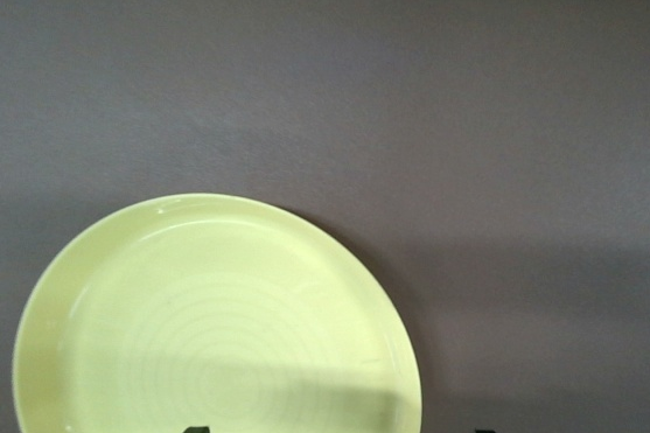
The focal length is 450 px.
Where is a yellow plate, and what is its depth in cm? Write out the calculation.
Position in the image: (216, 368)
Opposite edges: (12, 374), (418, 374)
Span in pixels = 418 − 12 = 406 px
True span ≈ 18.0 cm
Depth = focal length × true span / span in pixels = 450 × 18.0 / 406 = 20.0 cm
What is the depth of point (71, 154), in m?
0.20
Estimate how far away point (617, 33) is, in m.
0.19
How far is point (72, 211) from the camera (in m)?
0.21
